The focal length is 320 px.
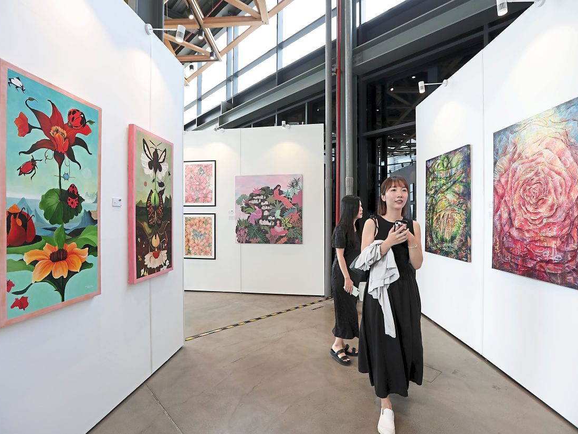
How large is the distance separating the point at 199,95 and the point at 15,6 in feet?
31.8

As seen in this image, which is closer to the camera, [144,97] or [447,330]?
[144,97]

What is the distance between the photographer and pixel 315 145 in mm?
6217

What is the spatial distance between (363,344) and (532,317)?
1465 millimetres

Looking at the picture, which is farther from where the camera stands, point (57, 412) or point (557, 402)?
point (557, 402)

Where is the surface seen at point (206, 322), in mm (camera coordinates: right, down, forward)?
(-1203, 1537, 4707)

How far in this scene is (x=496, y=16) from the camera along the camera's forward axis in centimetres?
423

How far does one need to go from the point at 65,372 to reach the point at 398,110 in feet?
19.2

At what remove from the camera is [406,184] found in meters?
2.46

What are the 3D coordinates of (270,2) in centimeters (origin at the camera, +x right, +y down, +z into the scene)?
(-39, -458, 690)

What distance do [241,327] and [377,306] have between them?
2628mm

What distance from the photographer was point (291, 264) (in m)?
6.30

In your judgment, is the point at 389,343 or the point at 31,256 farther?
the point at 389,343

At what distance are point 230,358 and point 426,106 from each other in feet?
14.0

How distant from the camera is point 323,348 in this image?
372cm

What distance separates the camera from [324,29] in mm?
6842

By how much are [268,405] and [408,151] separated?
469cm

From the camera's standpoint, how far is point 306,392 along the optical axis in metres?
2.79

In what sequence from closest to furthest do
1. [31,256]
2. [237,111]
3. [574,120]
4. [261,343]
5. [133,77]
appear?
[31,256]
[574,120]
[133,77]
[261,343]
[237,111]

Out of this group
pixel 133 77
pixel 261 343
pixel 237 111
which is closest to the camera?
pixel 133 77

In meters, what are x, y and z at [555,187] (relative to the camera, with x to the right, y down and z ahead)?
(2.02, -0.22, 2.41)

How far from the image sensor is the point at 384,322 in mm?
2310

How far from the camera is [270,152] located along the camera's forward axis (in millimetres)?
6380
